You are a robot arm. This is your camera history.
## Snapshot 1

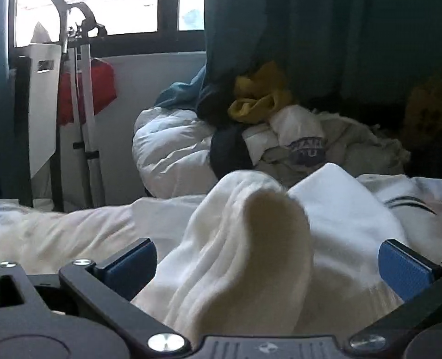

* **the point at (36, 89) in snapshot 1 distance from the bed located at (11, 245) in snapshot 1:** 0.51 m
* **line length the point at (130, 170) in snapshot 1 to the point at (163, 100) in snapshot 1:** 0.36 m
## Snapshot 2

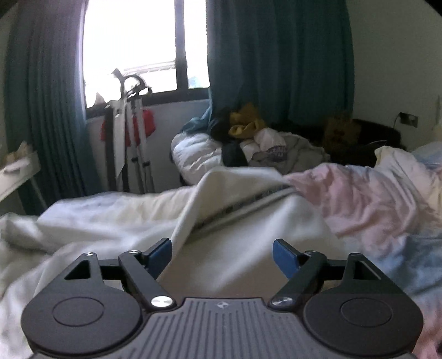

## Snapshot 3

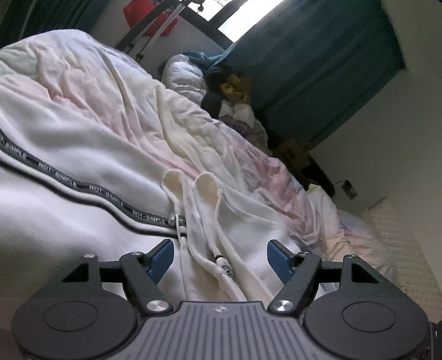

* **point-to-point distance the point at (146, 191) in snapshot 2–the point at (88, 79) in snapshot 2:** 1.12 m
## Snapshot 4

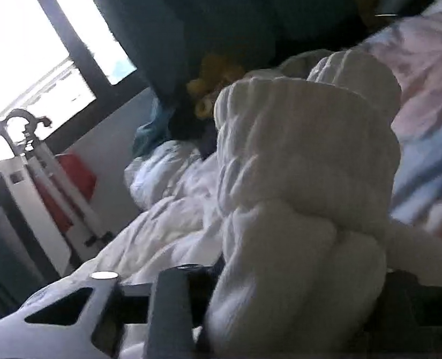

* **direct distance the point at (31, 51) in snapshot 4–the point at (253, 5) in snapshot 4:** 1.06 m
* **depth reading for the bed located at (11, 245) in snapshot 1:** 0.41 m
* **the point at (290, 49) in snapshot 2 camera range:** 1.33 m
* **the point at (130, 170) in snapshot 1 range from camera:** 1.52 m
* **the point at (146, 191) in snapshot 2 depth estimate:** 1.31 m
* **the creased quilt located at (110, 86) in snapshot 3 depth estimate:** 0.34 m
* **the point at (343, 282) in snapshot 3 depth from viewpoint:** 0.07 m
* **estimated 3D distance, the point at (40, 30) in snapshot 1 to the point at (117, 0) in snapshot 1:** 0.42 m
